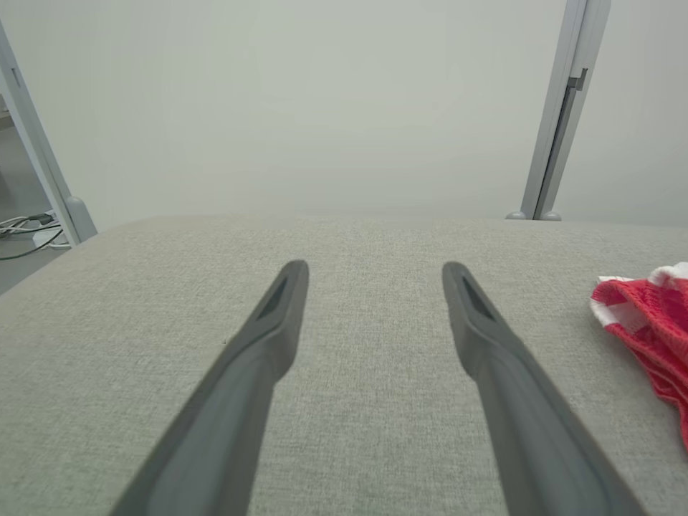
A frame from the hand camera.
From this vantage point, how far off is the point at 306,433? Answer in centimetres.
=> approximately 19.0 cm
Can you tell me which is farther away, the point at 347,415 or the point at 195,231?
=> the point at 195,231
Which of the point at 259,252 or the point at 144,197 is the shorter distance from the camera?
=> the point at 259,252
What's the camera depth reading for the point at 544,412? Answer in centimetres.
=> approximately 5.9 cm
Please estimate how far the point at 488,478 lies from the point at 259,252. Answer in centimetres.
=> approximately 26.5 cm
